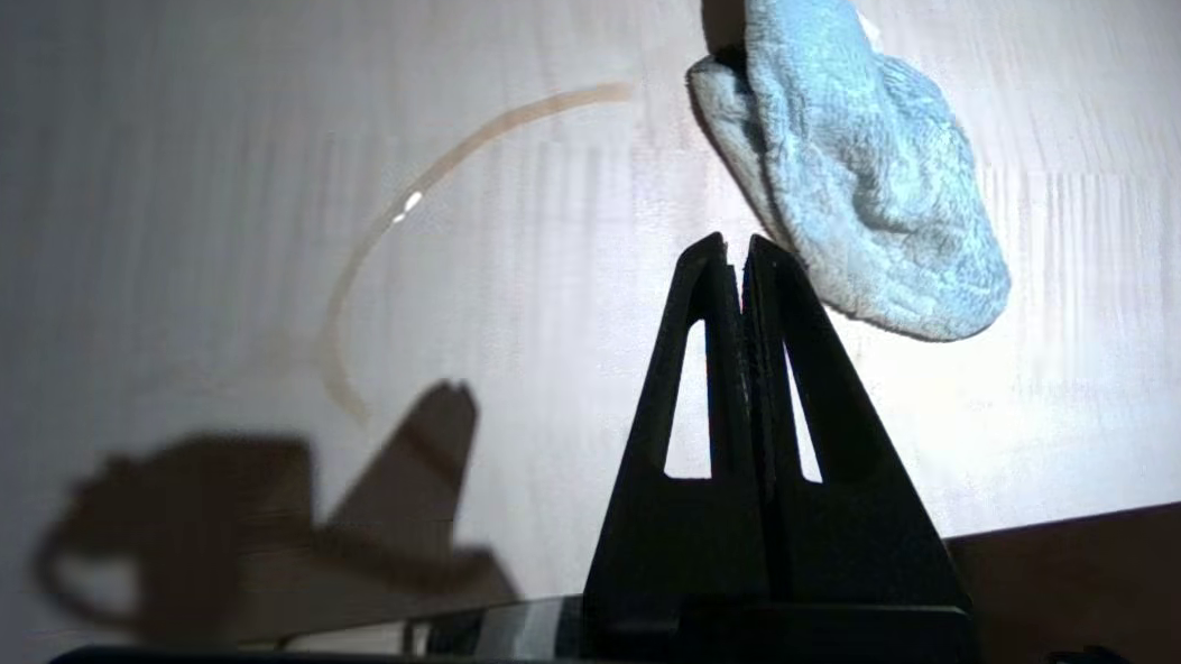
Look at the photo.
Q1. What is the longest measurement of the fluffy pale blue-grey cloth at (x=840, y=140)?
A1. 19.4 centimeters

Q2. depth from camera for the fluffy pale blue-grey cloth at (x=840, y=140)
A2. 32.9 centimeters

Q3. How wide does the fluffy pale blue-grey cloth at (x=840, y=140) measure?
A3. 10.6 centimeters

